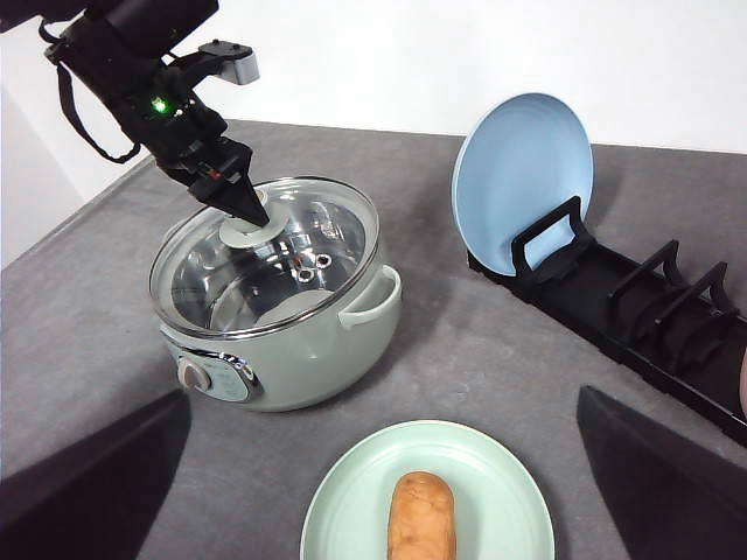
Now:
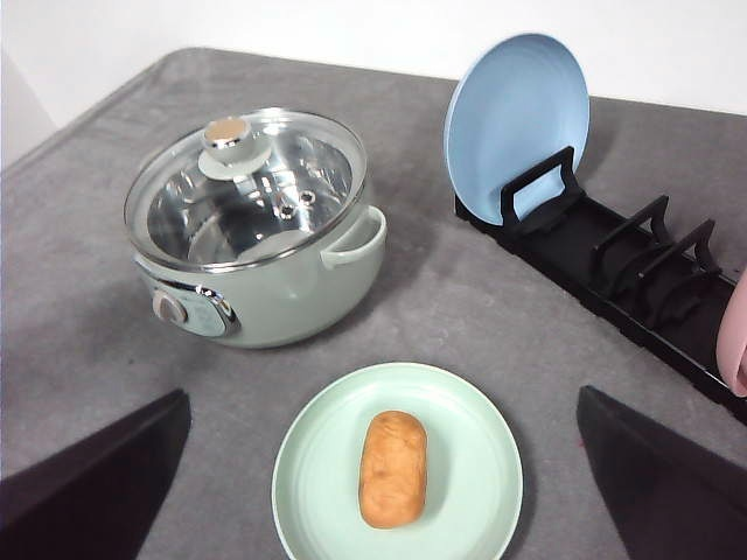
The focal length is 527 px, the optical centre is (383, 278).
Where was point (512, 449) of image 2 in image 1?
[542, 507]
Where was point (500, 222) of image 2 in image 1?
[513, 272]
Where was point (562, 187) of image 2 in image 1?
[571, 235]
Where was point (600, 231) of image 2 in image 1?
[614, 277]
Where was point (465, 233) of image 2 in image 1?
[479, 285]
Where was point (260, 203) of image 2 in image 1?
[278, 266]
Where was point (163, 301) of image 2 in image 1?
[188, 369]
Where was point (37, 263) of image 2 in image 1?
[66, 334]
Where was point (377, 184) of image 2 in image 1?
[390, 241]
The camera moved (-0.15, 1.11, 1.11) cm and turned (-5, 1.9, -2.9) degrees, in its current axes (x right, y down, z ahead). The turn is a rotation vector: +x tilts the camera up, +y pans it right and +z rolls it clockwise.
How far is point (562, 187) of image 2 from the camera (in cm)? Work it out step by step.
In image 1: (571, 235)
Lens distortion: small
With the camera's turn undone = (571, 235) rotated by (5, -1.9, 2.9) degrees = (556, 198)
Shift in y = 198 - 187 = 11 px
Pixels from centre = 198 - 278 = -80 px
Depth = (focal length × move down - pixels from centre × move ahead) / shift = (527 × 1.11 - (-80) × 1.11) / 11 = (584.97 - (-88.8)) / 11 = 673.77 / 11 = 61.3 cm
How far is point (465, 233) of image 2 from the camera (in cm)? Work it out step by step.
In image 1: (479, 285)
Lens distortion: small
With the camera's turn undone = (479, 285) rotated by (5, -1.9, 2.9) degrees = (462, 243)
Shift in y = 243 - 233 = 10 px
Pixels from centre = 243 - 278 = -35 px
Depth = (focal length × move down - pixels from centre × move ahead) / shift = (527 × 1.11 - (-35) × 1.11) / 10 = (584.97 - (-38.85)) / 10 = 623.82 / 10 = 62.4 cm
